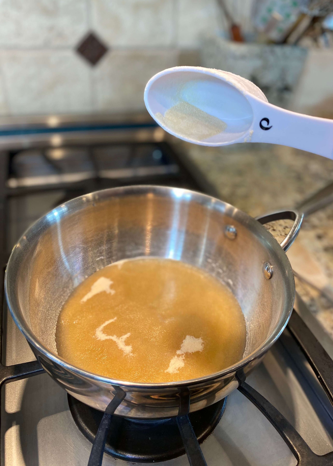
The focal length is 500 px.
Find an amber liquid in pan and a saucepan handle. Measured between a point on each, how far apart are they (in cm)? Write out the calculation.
Amber liquid in pan: at (150, 323), depth ~ 35.1 cm
Saucepan handle: at (285, 217), depth ~ 35.5 cm
Offset across the image ~ 12.2 cm
Depth offset = 35.5 - 35.1 = 0.4 cm
Straight-line distance = sqrt(offset across the image**2 + depth offset**2) = sqrt(12.2**2 + 0.4**2) = 12.2 cm
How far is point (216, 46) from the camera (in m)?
0.511
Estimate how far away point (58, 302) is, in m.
0.358
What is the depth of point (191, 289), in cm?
38.2
